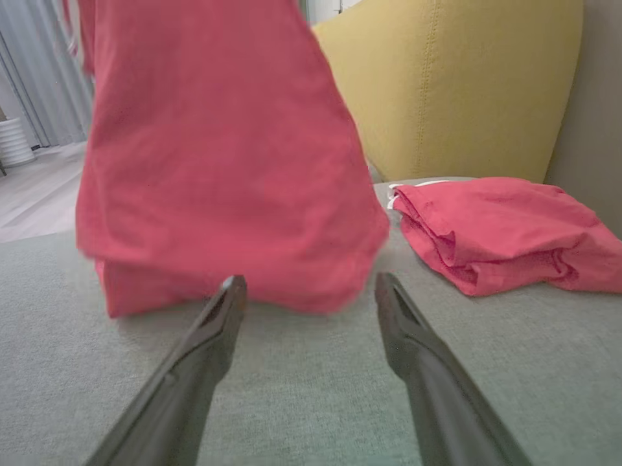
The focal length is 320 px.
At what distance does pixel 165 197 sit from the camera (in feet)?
0.656

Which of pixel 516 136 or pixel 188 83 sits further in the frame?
pixel 516 136

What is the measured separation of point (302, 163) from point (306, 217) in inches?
1.41

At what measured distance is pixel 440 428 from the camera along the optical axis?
2.32 inches

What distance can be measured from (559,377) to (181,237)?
0.243 m

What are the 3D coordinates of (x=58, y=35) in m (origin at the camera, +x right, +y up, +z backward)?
(-2.290, 1.796, -2.892)

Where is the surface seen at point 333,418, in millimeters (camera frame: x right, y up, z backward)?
(12, -101, -165)

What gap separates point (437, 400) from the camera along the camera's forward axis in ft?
0.208

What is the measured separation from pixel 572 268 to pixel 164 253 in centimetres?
28.9

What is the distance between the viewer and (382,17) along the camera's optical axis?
2.156 feet

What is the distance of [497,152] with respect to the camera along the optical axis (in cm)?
59.0

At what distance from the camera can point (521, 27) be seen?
0.504 m

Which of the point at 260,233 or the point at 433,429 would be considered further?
the point at 260,233

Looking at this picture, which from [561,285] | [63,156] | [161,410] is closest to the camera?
[161,410]

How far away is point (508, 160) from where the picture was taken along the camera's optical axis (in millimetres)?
602

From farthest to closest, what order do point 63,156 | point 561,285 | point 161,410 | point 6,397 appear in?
point 63,156, point 561,285, point 6,397, point 161,410

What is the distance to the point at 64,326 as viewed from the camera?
233 millimetres

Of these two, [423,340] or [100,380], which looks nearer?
[423,340]

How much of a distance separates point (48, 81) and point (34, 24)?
1.553ft

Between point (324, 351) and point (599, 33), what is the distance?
0.690 meters

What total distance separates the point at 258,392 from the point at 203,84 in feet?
0.613

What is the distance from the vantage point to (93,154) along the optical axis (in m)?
0.189

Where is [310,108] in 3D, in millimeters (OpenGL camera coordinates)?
(0, 81, -214)
